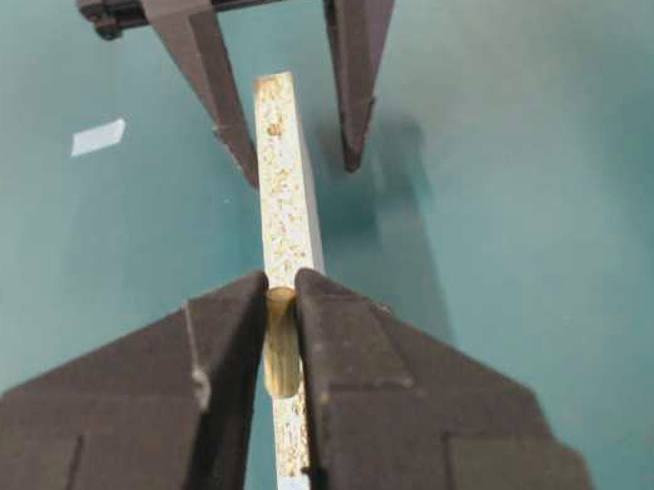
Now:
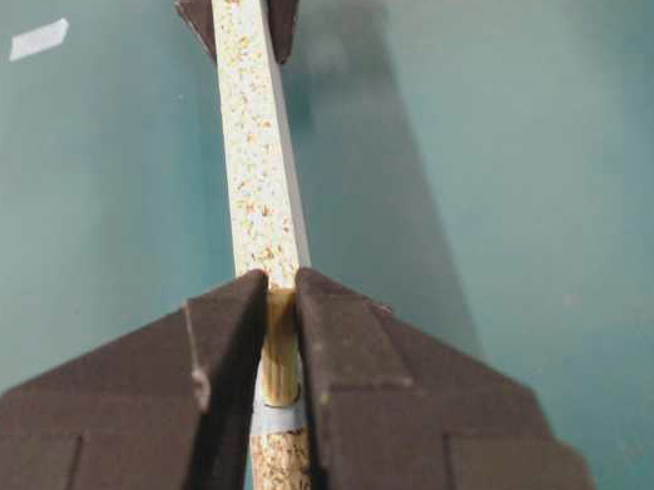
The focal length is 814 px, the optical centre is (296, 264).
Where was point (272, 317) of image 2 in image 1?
moved
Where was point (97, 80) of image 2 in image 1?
[151, 181]
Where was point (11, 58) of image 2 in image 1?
[73, 154]
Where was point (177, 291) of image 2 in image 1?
hidden
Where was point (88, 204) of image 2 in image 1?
[139, 302]
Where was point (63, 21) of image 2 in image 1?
[121, 122]
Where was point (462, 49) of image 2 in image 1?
[490, 173]
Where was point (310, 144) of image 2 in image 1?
[345, 257]
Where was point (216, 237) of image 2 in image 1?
hidden
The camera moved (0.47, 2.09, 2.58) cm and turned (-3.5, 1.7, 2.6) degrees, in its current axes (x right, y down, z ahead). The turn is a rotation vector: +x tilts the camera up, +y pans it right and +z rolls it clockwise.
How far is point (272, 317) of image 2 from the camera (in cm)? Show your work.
In image 1: it moved, so can't triangulate
Estimated depth: about 15.5 cm
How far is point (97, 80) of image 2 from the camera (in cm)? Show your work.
In image 1: (151, 181)
Lens distortion: small
With the camera's turn undone = (151, 181) rotated by (3.5, -1.7, -2.6) degrees = (120, 137)
Shift in y = 137 - 80 = 57 px
Pixels from centre = 137 - 264 = -127 px
Depth = (focal length * move down - pixels from centre * move ahead) / shift = (814 * 2.09 - (-127) * 2.58) / 57 = (1701.26 - (-327.66)) / 57 = 2028.92 / 57 = 35.6 cm
